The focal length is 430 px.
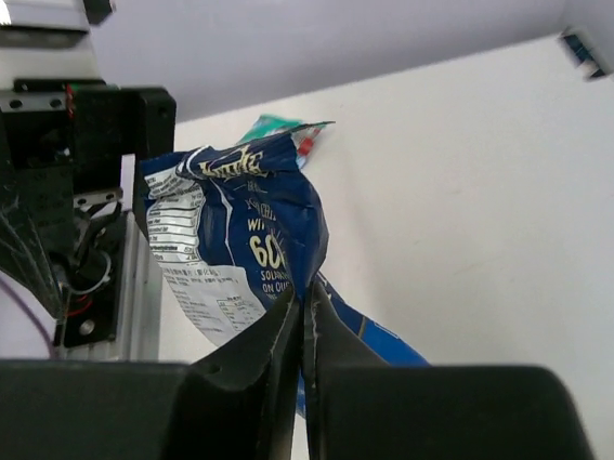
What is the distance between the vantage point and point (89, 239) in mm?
594

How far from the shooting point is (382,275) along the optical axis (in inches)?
20.97

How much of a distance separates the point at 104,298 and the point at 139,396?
0.620 meters

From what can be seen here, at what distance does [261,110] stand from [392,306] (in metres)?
0.416

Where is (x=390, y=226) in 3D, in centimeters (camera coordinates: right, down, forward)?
(11.2, -0.4, 56.8)

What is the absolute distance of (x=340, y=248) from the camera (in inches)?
22.23

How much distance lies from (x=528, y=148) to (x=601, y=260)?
0.610 feet

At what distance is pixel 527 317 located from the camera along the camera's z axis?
18.49 inches

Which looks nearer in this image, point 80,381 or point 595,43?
point 80,381

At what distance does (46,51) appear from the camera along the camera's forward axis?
0.247 metres

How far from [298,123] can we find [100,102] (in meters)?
0.458

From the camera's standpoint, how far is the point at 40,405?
0.105 feet

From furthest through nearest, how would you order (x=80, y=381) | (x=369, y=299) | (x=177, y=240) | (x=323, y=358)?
(x=369, y=299), (x=177, y=240), (x=323, y=358), (x=80, y=381)

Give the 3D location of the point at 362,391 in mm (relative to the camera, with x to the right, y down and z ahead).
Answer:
(4, 12, 32)

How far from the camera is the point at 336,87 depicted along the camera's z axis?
73.1 centimetres

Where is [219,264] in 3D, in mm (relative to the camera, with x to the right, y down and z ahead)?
(-36, 14, 174)

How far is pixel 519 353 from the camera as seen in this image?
452mm

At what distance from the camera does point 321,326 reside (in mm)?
100

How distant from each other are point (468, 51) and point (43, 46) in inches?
27.40

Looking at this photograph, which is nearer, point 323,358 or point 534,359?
point 323,358

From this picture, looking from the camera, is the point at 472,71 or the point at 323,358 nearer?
the point at 323,358

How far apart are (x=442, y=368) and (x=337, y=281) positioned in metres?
0.511

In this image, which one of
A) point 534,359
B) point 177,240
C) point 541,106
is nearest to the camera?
point 177,240
